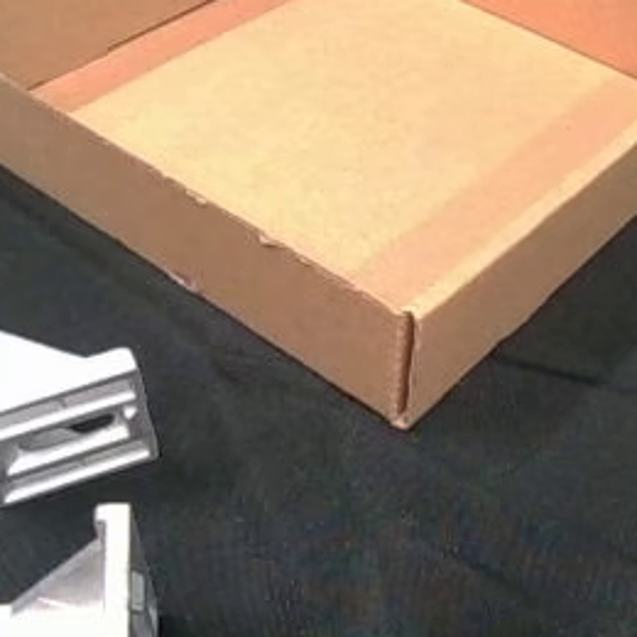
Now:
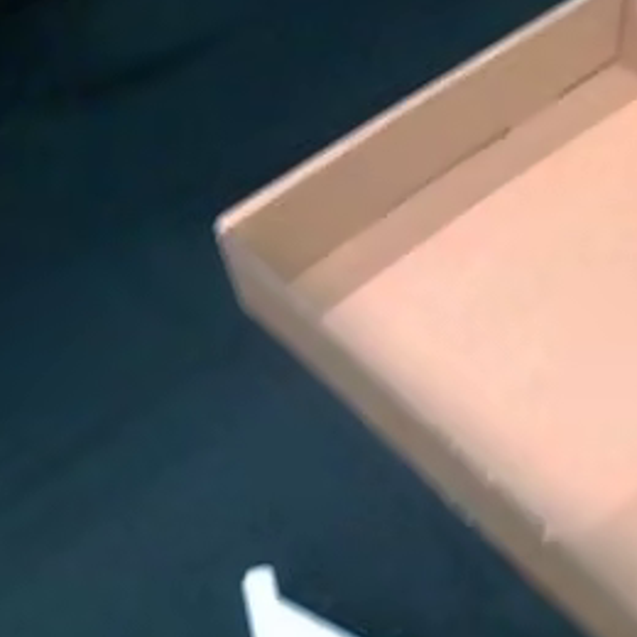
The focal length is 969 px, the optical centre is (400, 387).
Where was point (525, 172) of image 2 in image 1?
[250, 21]
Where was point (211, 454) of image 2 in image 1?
out of view
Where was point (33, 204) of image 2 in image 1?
out of view
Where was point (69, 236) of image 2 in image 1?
out of view
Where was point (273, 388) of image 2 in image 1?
out of view
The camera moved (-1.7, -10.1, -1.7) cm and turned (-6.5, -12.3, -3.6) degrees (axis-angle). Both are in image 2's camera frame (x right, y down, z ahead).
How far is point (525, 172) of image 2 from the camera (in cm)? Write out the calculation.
Same point in image 1: (250, 21)
Lens distortion: small
Without the rotation = (250, 21) rotated by (6.5, 12.3, 3.6) degrees = (485, -110)
Parallax in y = -110 - 172 = -282 px
Pixels from centre = -110 - 387 = -497 px
Depth = (focal length * move down - pixels from centre * move ahead) / parallax = (969 * (-10.1) - (-497) * (-1.7)) / (-282) = (-9786.9 - 844.9) / (-282) = -10631.8 / (-282) = 37.7 cm
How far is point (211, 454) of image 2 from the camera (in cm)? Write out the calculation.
Same point in image 1: out of view, so can't triangulate
Estimated depth ~ 31.3 cm
